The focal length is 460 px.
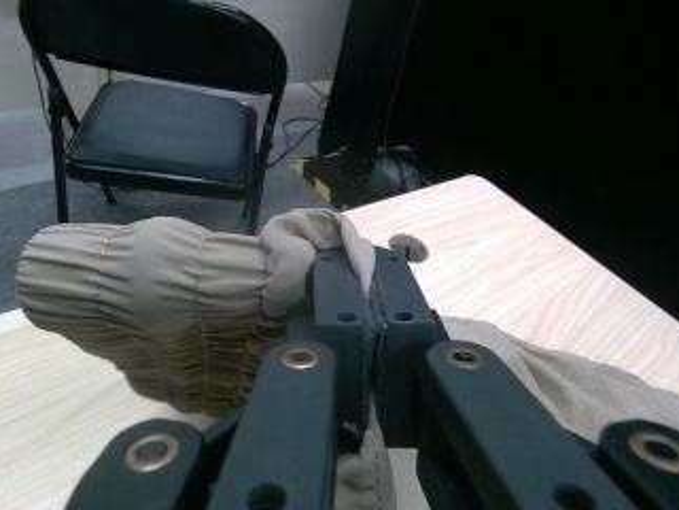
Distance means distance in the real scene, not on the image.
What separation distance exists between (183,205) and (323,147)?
0.57 metres

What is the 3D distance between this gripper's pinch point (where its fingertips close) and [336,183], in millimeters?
1635

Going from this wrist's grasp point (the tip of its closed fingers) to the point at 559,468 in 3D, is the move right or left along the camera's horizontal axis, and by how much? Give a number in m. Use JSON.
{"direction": "right", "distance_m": 0.021}

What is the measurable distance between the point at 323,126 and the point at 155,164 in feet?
2.73

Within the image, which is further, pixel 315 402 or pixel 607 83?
pixel 607 83

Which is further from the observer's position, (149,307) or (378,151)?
(378,151)

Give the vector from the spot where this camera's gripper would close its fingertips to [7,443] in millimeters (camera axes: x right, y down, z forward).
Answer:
(-226, 119, 180)

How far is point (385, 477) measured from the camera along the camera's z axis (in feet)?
0.28

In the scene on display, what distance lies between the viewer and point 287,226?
11.3 centimetres

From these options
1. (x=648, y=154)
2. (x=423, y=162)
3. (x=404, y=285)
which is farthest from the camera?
(x=423, y=162)

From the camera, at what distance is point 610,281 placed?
0.62 metres

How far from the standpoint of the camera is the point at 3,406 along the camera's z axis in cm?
30.9

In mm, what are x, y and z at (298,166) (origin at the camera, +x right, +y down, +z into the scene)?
(-172, -360, 1877)

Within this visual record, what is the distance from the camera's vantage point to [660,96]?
1.11 m

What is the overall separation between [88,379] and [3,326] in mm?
86

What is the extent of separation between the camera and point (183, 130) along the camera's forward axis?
103.8 centimetres

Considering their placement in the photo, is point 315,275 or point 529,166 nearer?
point 315,275

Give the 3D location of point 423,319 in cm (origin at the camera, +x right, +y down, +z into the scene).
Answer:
(1.4, 1.1, 7.9)

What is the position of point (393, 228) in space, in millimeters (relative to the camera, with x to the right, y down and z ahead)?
(66, -33, 582)

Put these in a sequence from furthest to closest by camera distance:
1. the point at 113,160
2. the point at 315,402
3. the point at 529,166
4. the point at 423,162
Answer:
1. the point at 423,162
2. the point at 529,166
3. the point at 113,160
4. the point at 315,402

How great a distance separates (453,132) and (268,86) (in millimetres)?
934

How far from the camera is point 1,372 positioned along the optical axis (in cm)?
32.5

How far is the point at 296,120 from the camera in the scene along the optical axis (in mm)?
2133

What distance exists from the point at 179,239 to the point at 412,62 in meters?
1.68

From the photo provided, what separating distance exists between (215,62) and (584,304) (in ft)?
2.29

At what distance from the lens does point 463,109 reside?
1.56 meters

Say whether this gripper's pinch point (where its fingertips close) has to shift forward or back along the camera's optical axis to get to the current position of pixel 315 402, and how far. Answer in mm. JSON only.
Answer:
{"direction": "back", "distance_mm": 53}
